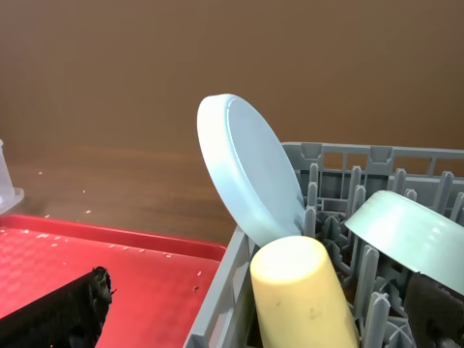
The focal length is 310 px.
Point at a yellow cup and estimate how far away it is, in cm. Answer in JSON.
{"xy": [304, 289], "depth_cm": 20.4}
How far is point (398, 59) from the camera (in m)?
0.526
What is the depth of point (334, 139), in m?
0.612
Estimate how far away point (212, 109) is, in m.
0.268
